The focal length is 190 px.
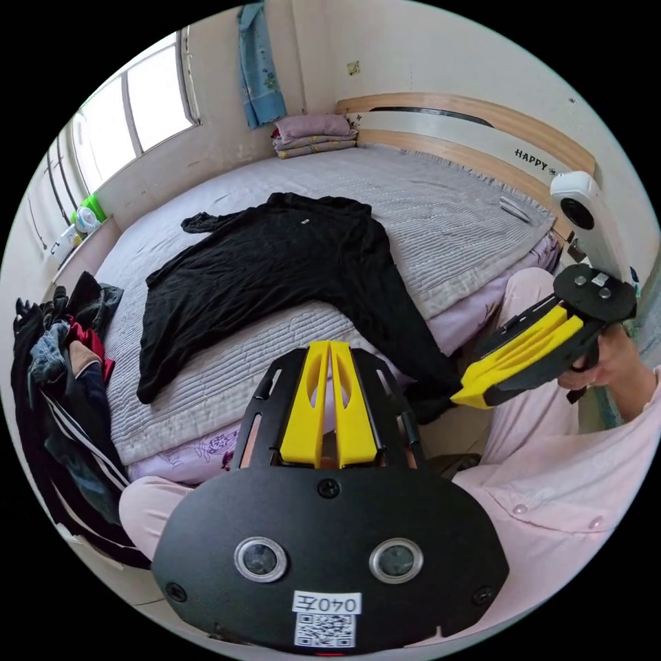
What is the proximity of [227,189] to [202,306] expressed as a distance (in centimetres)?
104.4

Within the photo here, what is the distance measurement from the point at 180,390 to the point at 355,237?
0.40 metres

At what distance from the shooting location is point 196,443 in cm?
19.6

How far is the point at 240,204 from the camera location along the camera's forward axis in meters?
0.61

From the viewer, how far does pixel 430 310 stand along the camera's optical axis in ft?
0.93

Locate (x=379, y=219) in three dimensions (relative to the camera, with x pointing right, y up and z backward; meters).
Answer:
(0.111, 0.286, -0.424)

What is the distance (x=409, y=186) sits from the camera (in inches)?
23.24

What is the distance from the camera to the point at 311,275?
31.4cm

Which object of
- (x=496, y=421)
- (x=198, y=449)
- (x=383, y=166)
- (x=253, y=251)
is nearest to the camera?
(x=198, y=449)

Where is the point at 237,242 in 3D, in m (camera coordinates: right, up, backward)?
(-0.238, 0.228, -0.406)

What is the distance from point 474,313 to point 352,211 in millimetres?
365

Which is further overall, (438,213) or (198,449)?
(438,213)

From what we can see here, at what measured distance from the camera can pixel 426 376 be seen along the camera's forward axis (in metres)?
0.23

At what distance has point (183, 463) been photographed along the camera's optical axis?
0.18 m

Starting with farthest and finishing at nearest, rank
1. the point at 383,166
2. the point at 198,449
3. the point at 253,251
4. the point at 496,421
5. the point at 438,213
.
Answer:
the point at 383,166
the point at 438,213
the point at 253,251
the point at 496,421
the point at 198,449

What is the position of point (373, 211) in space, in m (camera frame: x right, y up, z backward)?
(0.106, 0.340, -0.461)

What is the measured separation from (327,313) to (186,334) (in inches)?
9.23

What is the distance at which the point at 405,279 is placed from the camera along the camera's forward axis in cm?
31.1

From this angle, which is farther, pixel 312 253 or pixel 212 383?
pixel 312 253

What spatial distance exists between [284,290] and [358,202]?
342mm

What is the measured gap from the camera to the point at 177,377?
235 millimetres

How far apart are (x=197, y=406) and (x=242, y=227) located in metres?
0.47

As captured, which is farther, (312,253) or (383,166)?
(383,166)
